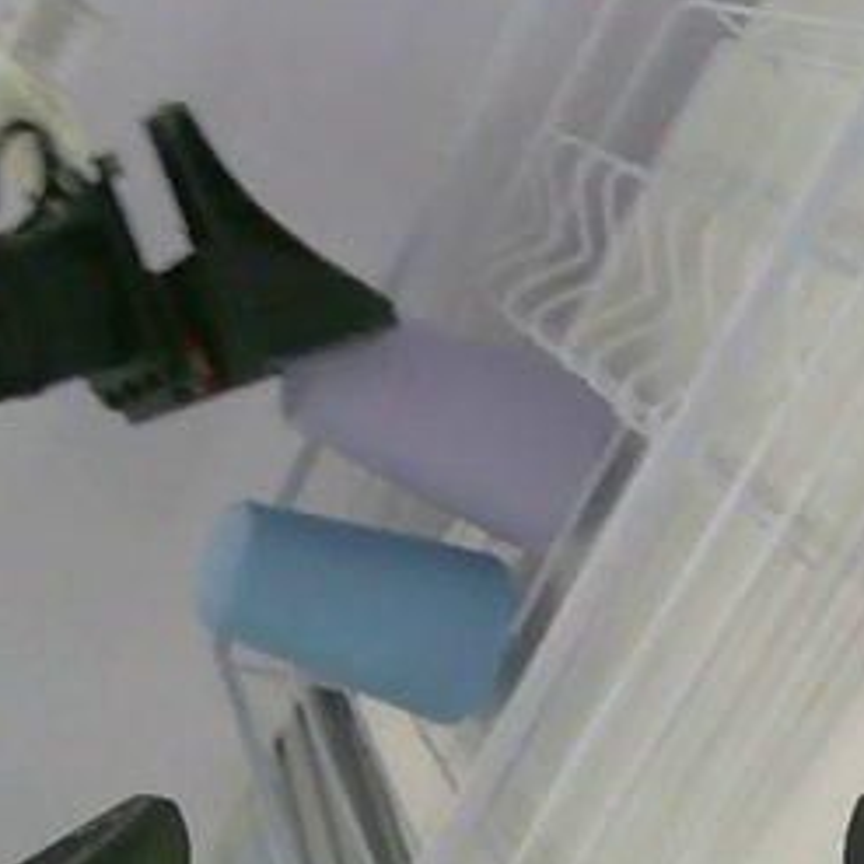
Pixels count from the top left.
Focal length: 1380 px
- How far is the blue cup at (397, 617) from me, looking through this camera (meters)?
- 0.618 meters from the camera.
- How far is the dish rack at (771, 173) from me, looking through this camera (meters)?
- 0.624 meters from the camera.
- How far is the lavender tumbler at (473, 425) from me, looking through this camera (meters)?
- 0.595 meters from the camera.
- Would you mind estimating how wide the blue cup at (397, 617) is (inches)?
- 3.0 inches or so.
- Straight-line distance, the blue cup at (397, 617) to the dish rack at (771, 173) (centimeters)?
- About 26.5 centimeters, straight-line.
